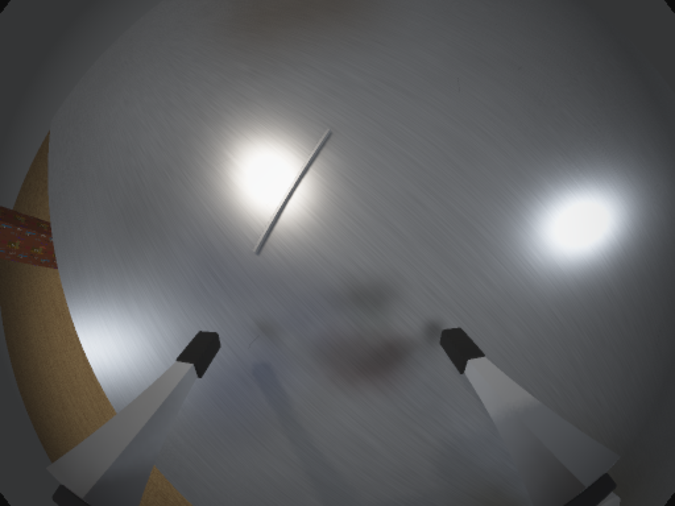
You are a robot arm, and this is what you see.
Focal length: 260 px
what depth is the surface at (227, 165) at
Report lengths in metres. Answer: About 0.15 metres.
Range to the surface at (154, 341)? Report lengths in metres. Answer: About 0.14 metres.
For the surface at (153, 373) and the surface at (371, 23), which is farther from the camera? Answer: The surface at (371, 23).
